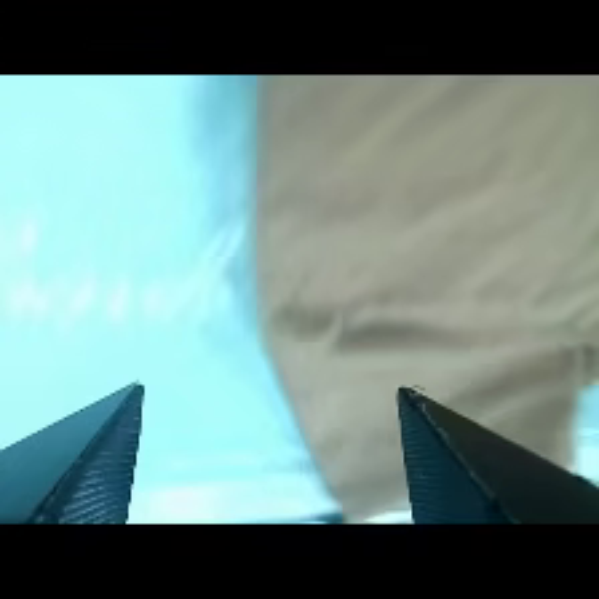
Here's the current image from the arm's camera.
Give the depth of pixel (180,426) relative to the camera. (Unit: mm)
300 millimetres.

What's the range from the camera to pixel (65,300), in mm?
226 millimetres.

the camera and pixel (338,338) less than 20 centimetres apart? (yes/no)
No.

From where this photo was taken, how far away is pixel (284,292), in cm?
25.3 centimetres.

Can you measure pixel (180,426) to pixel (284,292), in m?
0.091 metres.

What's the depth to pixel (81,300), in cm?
22.7 centimetres.

